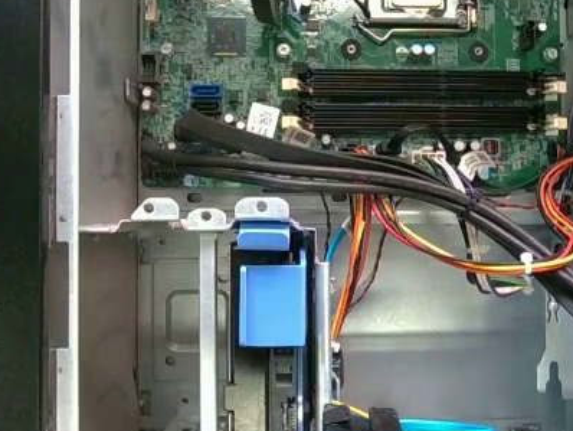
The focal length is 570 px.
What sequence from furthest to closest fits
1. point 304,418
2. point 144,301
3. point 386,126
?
point 144,301, point 386,126, point 304,418

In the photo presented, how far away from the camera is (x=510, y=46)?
32.5 centimetres

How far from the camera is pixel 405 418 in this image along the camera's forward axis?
33.9 cm

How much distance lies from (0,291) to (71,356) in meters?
0.028

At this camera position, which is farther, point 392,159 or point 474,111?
point 474,111

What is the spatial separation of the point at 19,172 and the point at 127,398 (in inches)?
6.69

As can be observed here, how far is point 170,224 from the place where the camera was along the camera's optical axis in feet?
0.620

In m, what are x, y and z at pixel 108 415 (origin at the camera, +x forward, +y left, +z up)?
(0.273, 0.083, -0.094)

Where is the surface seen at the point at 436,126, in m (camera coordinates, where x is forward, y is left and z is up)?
(0.317, -0.085, 0.051)

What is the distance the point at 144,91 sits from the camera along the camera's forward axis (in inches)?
12.56

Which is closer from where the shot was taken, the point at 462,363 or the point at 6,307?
the point at 6,307

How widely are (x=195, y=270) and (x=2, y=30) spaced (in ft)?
0.630

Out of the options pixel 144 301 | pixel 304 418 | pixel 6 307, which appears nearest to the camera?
pixel 6 307

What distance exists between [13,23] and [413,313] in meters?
0.258

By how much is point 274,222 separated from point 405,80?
0.171m

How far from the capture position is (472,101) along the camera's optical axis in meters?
0.322

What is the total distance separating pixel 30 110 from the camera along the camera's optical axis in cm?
17.0

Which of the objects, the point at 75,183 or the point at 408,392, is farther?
the point at 408,392

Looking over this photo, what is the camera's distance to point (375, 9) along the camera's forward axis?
320mm

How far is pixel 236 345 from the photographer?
0.188 m

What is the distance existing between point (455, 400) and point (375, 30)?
225 mm

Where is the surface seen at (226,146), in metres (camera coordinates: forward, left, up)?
(0.262, 0.027, 0.032)

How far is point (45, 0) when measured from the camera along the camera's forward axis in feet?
0.564
